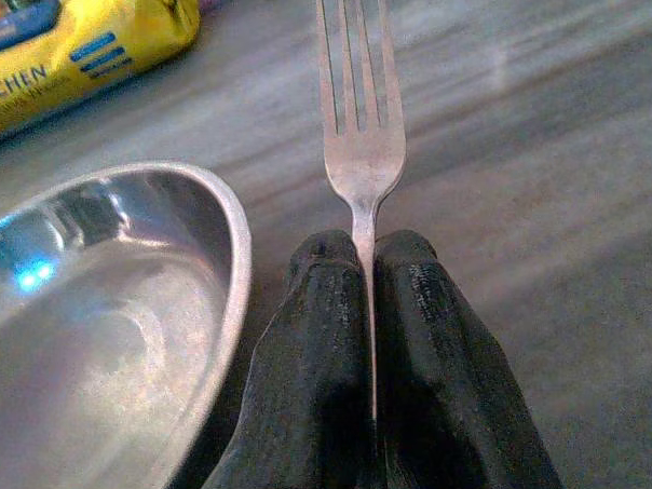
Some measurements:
Query: i need the depth for the point at x=176, y=262
Spell it out.
Result: fifteen centimetres
Query: does the camera sit more than 8.9 centimetres from the point at x=58, y=188
Result: yes
Query: What distance is the point at x=600, y=470 from the camera at? Spell it out.
Result: eight centimetres
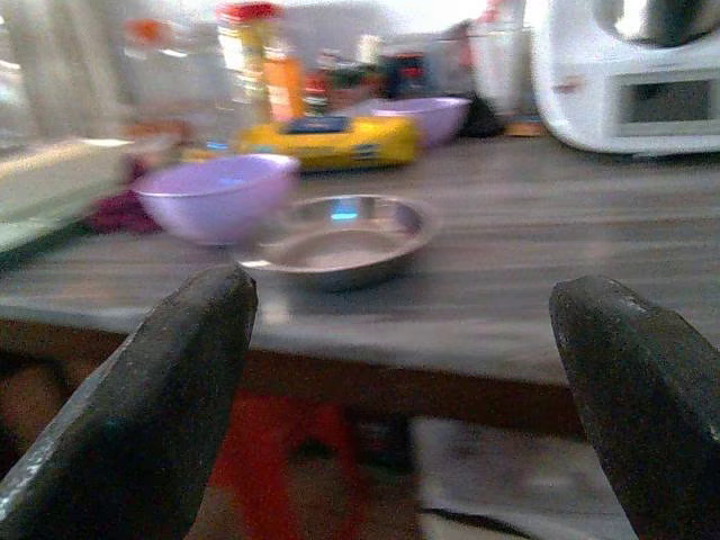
Query: i need the depth for the point at x=543, y=232
Spell it out.
Result: thirty-eight centimetres
Query: does the camera sit more than 30 centimetres from the point at x=134, y=243
Result: yes
Query: What distance is the point at x=48, y=77 from the camera at? Spell it out.
Result: one hundred six centimetres
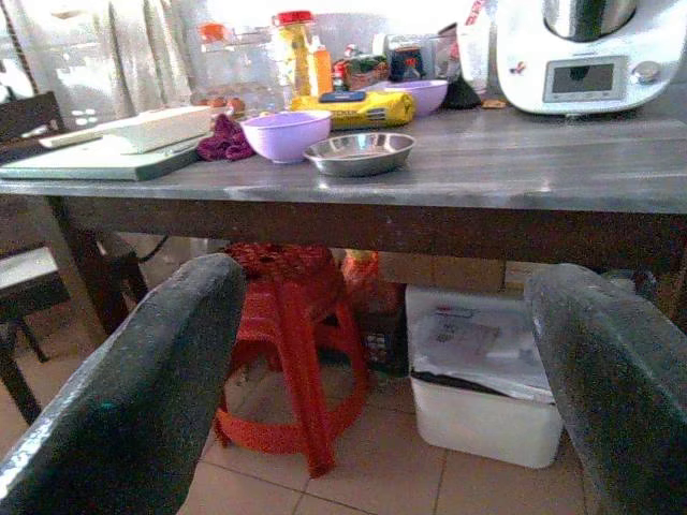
Query: i need the depth for the point at x=351, y=420
Spell it out.
Result: one hundred seven centimetres
Query: does the camera sit more than 160 centimetres from the point at x=315, y=265
Result: no
Query: What distance is the point at x=391, y=182 from the camera at? Spell it out.
Result: fifty-three centimetres
